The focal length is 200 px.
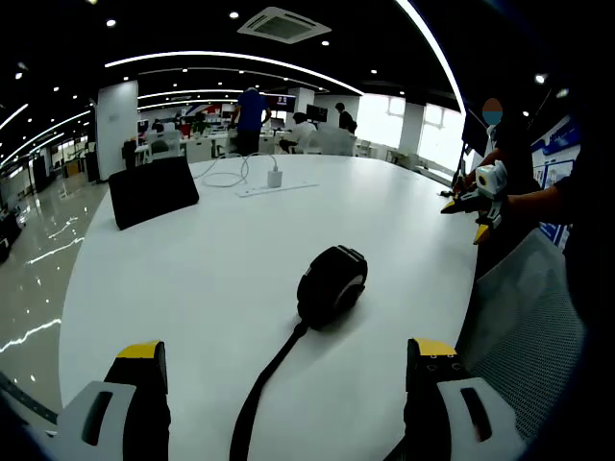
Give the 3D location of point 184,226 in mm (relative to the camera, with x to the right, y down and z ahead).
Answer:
(-228, -37, 381)

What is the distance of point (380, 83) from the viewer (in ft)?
12.977

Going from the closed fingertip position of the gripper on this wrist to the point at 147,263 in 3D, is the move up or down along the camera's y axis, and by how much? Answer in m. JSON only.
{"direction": "up", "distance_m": 0.026}

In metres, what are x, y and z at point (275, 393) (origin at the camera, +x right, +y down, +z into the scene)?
(-0.018, 0.139, 0.154)

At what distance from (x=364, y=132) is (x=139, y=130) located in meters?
6.624

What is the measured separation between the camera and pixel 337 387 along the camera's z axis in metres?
0.162

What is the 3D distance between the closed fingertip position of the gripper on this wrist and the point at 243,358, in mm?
104

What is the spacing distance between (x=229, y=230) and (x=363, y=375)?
1.085 ft

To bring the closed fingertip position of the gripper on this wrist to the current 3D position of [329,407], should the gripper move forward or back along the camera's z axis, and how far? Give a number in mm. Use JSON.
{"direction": "forward", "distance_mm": 28}

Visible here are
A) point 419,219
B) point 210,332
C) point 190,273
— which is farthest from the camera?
point 419,219

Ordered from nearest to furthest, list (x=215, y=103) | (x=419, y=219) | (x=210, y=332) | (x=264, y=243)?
(x=210, y=332) → (x=264, y=243) → (x=419, y=219) → (x=215, y=103)

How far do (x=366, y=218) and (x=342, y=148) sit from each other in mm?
1510

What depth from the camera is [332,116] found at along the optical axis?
590.3 centimetres

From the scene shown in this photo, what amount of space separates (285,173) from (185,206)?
0.457m

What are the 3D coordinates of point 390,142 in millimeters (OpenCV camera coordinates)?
(2704, -2865, 4810)

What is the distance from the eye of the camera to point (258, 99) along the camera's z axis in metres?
2.520

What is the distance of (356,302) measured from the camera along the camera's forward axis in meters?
0.251

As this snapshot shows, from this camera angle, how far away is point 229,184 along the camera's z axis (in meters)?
0.620

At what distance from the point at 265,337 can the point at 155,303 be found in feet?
0.504

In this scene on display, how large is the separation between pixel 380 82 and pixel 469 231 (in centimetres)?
577.5

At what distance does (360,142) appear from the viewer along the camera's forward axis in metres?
5.488

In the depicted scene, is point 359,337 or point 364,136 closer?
point 359,337

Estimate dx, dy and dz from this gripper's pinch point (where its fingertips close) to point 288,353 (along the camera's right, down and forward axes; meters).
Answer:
(-0.010, 0.056, 0.077)

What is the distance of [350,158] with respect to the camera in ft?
4.761

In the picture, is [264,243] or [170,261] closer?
[170,261]

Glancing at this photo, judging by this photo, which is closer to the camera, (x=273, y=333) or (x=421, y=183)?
(x=273, y=333)

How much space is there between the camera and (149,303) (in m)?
0.214
